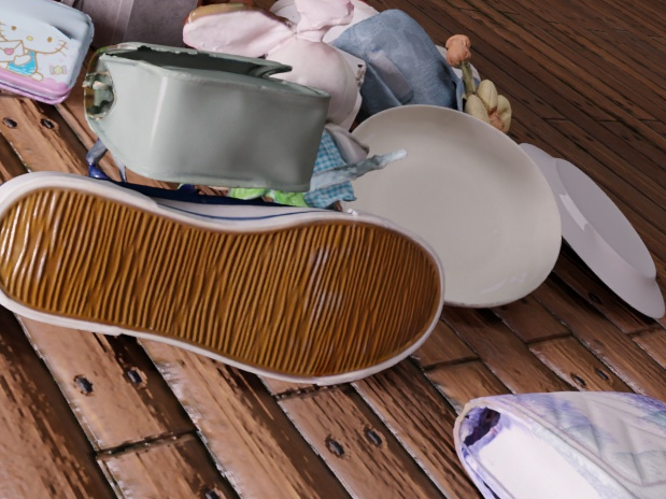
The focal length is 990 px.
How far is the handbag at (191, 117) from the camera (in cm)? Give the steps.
Edge pixels: (84, 98), (326, 125)
Actual size ≈ 14.4 cm
Apparent size = √((326 − 84)² + (125 − 98)²) = 244 px
Depth = focal length × actual size ÷ apparent size = 990 × 14.4 ÷ 244 = 58.4 cm
